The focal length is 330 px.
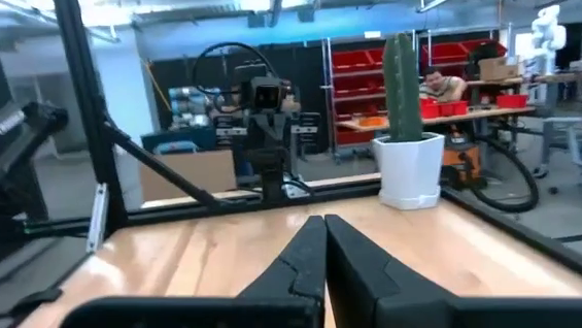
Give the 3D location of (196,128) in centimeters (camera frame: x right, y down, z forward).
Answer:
(-67.1, -25.0, 235.4)

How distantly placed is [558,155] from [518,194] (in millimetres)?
812

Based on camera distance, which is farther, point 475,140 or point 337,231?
point 475,140

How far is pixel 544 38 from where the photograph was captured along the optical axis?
315.6 centimetres

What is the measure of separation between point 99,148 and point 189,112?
6.585 feet

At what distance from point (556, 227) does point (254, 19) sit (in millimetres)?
4173

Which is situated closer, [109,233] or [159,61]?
[109,233]

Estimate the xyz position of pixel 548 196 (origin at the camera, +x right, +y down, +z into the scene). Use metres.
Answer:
(2.315, 0.292, 2.966)

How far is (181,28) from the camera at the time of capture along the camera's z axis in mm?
4530

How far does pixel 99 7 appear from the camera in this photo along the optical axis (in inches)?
169.29

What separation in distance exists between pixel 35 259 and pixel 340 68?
3.58 m

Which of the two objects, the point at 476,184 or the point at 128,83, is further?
the point at 128,83

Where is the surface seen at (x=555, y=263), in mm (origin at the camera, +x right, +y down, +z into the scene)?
(355, 133, 440)

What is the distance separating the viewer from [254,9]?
4684 mm

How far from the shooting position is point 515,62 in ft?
11.38

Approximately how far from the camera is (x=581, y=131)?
2.77 m

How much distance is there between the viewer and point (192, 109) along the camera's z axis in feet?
8.54

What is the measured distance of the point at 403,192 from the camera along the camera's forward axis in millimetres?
672

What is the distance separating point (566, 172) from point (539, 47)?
1.27 metres

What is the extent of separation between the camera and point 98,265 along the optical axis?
0.57 meters

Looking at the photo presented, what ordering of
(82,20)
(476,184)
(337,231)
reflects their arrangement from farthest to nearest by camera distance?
(476,184) → (82,20) → (337,231)

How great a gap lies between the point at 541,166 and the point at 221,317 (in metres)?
4.22

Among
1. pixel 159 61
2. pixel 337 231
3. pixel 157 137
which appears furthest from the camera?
pixel 159 61
